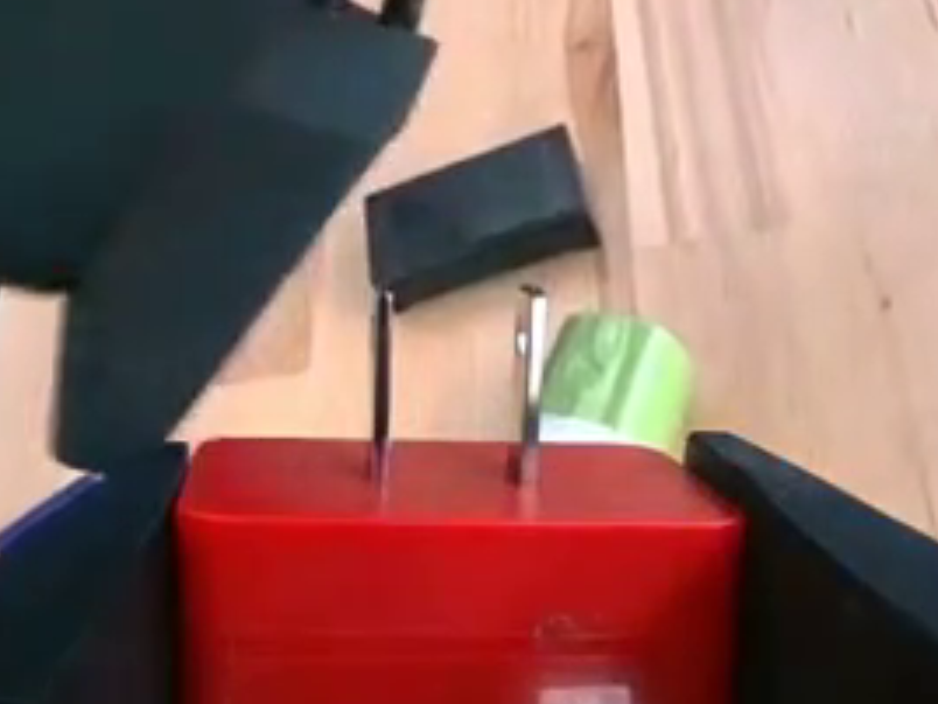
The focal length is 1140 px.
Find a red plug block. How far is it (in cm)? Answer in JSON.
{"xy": [460, 625], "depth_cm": 8.7}
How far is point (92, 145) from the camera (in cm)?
7.3
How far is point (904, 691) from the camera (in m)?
0.070
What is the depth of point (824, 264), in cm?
27.5
